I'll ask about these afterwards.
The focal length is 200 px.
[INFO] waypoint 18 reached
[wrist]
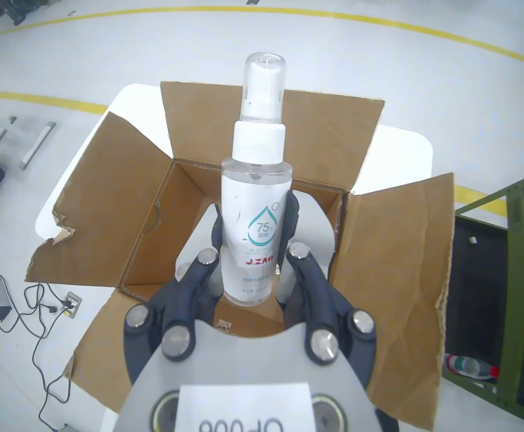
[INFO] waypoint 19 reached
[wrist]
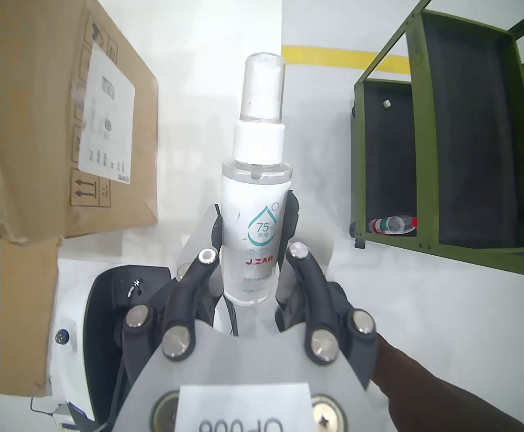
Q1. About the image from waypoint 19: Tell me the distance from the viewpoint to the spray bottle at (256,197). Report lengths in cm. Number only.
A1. 10.0

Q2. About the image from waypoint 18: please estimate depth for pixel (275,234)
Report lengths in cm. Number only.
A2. 11.7

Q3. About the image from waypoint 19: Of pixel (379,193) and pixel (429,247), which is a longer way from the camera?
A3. pixel (379,193)

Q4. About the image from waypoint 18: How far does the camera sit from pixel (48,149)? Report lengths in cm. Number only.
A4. 144.2

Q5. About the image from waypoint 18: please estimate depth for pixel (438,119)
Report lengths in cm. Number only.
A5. 104.1

